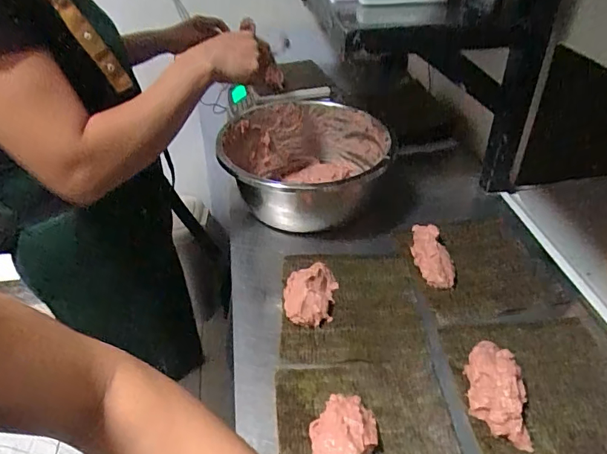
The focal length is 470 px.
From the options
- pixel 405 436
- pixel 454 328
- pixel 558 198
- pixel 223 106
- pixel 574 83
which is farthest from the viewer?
pixel 223 106

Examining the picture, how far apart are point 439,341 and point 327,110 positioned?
500 millimetres

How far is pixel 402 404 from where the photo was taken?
1.773 feet

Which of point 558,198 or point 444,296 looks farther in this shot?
point 558,198

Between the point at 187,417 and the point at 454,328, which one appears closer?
the point at 187,417

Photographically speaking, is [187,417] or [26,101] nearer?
[187,417]

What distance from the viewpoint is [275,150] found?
3.104ft

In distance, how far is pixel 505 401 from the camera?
1.674ft

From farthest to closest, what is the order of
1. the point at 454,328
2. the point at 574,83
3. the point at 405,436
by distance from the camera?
the point at 574,83 > the point at 454,328 > the point at 405,436

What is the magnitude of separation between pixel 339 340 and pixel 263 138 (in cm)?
48.3

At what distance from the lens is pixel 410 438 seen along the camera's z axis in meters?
0.510

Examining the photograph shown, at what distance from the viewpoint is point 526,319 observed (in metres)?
0.630

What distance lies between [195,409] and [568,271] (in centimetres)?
59.9

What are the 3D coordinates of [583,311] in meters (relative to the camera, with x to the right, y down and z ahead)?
(0.379, 0.115, 0.641)

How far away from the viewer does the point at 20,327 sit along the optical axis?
27.0cm

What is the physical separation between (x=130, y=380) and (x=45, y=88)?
0.380m

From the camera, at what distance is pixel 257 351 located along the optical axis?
0.616m

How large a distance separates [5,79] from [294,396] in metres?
0.484

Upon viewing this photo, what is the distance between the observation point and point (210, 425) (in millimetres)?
333

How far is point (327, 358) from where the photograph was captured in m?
0.596

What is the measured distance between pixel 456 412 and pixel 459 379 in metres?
0.042

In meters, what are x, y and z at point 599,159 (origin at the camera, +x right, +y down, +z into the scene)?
(0.534, -0.122, 0.854)

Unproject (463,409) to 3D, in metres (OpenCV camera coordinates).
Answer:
(0.178, 0.203, 0.525)
